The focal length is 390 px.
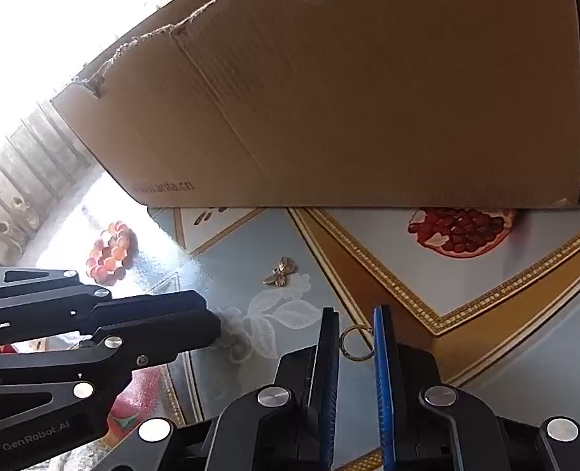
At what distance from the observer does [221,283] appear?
0.189 meters

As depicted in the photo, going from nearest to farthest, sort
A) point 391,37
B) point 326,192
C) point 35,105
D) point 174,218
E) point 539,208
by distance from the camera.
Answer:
point 391,37 < point 539,208 < point 326,192 < point 174,218 < point 35,105

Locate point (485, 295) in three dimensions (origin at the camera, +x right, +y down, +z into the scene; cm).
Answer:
(6.5, 2.1, 11.9)

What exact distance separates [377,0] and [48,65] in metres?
2.655

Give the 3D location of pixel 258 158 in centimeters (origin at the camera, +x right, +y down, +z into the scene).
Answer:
(-1.5, -3.4, 17.5)

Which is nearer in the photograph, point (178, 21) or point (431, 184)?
point (431, 184)

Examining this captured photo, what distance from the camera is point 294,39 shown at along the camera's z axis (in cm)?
11.3

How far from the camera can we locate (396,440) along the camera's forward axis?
0.068m

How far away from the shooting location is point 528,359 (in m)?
0.097

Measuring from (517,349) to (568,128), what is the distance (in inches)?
2.77

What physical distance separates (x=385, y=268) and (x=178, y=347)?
0.288ft

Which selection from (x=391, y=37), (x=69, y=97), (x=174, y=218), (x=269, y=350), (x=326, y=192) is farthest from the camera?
(x=174, y=218)

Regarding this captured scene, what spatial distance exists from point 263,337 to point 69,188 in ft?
8.237

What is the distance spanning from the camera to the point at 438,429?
6.9cm

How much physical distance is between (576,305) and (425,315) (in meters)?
0.052

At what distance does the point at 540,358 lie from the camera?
3.72 inches

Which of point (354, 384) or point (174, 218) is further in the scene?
point (174, 218)

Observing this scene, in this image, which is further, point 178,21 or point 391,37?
point 178,21

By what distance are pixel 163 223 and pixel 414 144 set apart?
0.184 metres

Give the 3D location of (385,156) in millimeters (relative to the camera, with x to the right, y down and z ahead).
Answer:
(35, -29, 140)

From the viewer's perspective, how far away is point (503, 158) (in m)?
0.114

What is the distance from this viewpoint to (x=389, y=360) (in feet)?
0.288

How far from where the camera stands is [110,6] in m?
2.039
